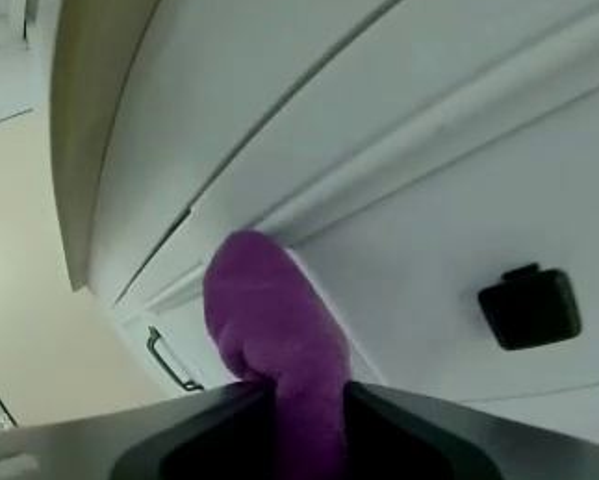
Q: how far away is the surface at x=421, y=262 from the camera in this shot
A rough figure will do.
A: 10 cm
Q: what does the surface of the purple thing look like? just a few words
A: plain, soft and fuzzy
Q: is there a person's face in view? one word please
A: no
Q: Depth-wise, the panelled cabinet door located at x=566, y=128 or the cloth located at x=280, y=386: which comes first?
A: The panelled cabinet door
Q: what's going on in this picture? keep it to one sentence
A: a gripper is holding a soft purple object in front of white cabinets, one with a dark handle and another with a small black fitting.
